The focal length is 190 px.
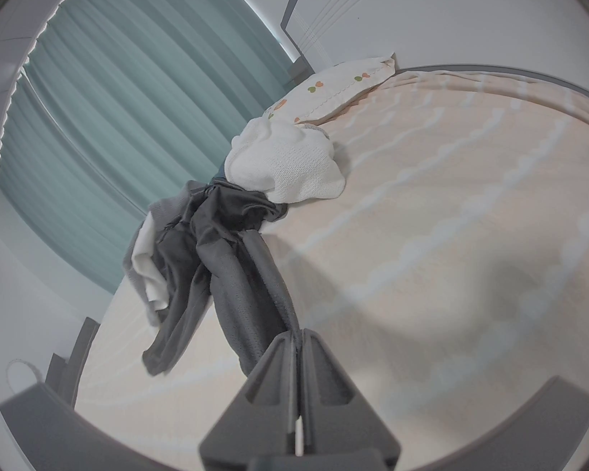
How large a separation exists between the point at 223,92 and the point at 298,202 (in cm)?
133.0

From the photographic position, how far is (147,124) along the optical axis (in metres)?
1.025

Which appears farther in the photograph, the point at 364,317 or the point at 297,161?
the point at 297,161

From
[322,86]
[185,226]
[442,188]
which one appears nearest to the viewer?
[442,188]

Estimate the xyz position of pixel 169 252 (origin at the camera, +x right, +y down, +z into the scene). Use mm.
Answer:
(-188, 26, 247)

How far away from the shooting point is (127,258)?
250 millimetres

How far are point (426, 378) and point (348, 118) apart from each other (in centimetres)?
45.6

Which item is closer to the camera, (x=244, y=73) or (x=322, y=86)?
(x=322, y=86)

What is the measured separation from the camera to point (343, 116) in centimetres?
39.7

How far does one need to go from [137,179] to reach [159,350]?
1.658m

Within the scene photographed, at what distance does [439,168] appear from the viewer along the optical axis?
0.488 ft

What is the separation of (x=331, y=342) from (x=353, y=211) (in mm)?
124

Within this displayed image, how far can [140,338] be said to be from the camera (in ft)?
0.984

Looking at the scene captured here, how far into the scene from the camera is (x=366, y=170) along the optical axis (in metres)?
0.215

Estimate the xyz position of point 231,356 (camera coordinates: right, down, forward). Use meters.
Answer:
(-0.060, 0.116, 0.155)

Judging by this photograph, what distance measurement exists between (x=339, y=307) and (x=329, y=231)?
3.13 inches

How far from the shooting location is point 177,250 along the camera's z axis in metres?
0.255

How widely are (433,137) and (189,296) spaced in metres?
0.383

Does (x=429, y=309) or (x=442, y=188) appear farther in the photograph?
(x=442, y=188)

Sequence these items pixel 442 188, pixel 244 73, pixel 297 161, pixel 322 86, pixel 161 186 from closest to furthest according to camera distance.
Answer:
pixel 442 188 < pixel 297 161 < pixel 322 86 < pixel 244 73 < pixel 161 186

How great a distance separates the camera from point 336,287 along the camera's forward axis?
14.2cm

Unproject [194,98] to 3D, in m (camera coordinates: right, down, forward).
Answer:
(-0.698, -0.956, 1.024)

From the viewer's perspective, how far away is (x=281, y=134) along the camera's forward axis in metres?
0.231
